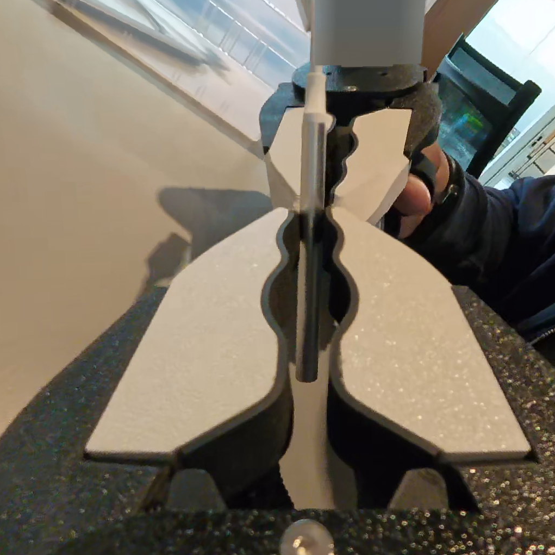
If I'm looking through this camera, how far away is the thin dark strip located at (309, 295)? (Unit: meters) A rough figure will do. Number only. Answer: 0.14
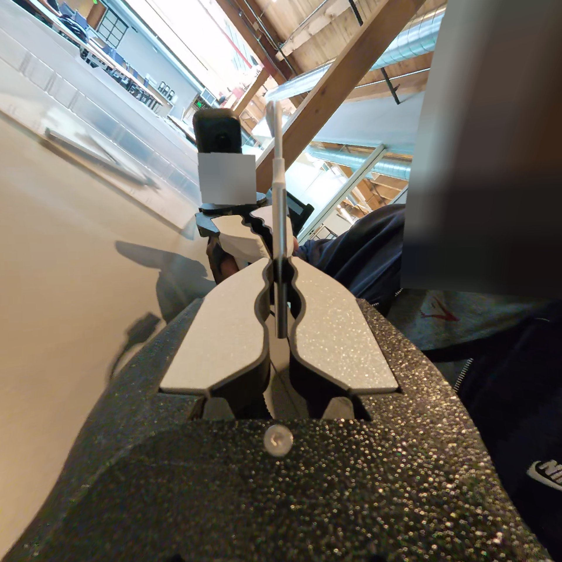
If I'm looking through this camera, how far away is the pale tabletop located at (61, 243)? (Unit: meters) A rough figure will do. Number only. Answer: 0.19
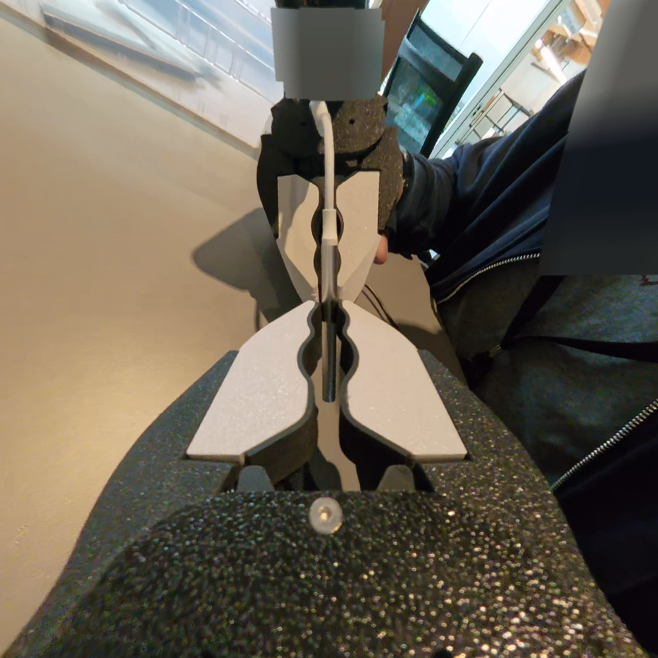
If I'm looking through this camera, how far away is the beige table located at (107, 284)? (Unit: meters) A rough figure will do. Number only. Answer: 0.15
